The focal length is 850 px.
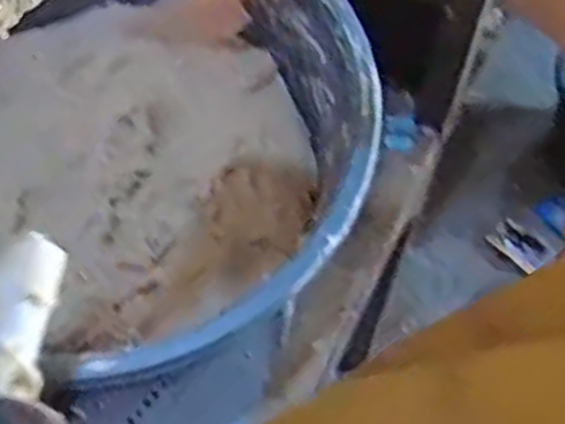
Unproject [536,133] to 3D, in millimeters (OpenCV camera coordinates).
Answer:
(472, -149, 1644)

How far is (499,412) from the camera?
12.11 inches

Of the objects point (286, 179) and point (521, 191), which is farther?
point (521, 191)

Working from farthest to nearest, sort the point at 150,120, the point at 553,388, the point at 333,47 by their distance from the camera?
the point at 150,120
the point at 333,47
the point at 553,388

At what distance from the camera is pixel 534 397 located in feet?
0.992

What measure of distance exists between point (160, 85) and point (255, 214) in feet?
0.461

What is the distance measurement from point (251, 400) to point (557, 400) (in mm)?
406

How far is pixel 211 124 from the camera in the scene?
702 millimetres

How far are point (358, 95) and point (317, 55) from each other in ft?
0.244

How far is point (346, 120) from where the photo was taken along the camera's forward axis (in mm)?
630

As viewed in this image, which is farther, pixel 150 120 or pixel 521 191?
pixel 521 191

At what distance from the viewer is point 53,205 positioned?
70.1 cm

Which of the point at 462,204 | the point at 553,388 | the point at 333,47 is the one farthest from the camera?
the point at 462,204

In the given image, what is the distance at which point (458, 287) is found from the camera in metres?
1.511

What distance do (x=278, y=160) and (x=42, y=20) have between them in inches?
10.75

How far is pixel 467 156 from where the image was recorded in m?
1.591

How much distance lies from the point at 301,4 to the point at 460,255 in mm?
931

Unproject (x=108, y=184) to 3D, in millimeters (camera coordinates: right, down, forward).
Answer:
(-147, -23, 710)

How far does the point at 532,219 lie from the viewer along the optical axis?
1.572m

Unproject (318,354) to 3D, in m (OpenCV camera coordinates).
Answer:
(0.028, 0.113, 0.694)

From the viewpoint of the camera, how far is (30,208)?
69.9cm

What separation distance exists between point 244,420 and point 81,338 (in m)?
0.145

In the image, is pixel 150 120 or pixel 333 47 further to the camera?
pixel 150 120
